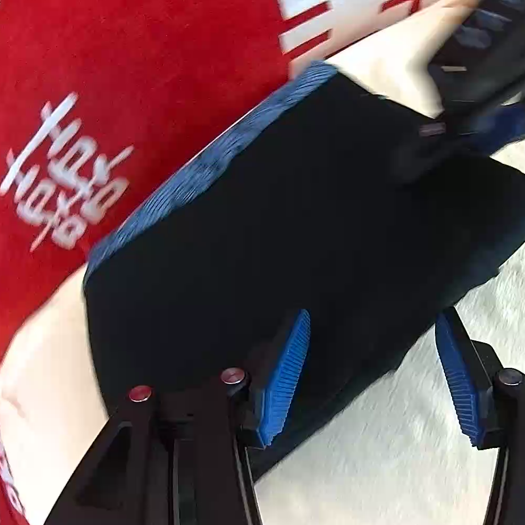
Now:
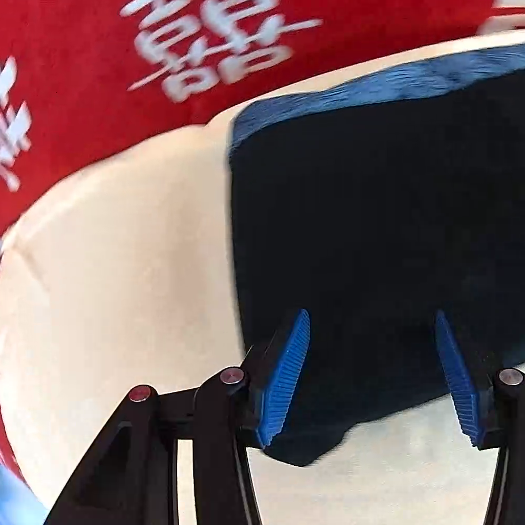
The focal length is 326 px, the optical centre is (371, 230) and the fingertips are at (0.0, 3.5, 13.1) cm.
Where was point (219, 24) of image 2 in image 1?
[67, 179]
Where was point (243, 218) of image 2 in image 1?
[113, 332]
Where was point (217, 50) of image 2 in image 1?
[74, 200]
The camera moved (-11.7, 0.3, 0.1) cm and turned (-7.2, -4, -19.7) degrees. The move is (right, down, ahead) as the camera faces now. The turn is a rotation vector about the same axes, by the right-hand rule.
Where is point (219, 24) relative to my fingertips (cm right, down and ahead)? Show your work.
Match in image 1: (67, 179)
Lens distortion: too large to triangulate
Depth by eye: about 21.5 cm
Right of the camera: about -13.0 cm
Down from the camera: about -17.6 cm
From the fingertips = (right, down, depth) - fingertips = (-13.0, -17.6, 21.5) - (0.0, 3.5, 13.1) = (-13.0, -21.1, 8.4) cm
Would closing now pinch that exact spot? no
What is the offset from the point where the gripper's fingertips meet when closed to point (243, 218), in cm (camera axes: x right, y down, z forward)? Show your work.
Match in image 1: (113, 332)
Lens distortion: too large to triangulate
Depth by eye: about 18.2 cm
Right of the camera: about -7.6 cm
Down from the camera: about -0.7 cm
From the fingertips = (right, down, depth) - fingertips = (-7.6, -0.7, 18.2) - (0.0, 3.5, 13.1) = (-7.6, -4.2, 5.1) cm
Would closing now pinch that exact spot? no
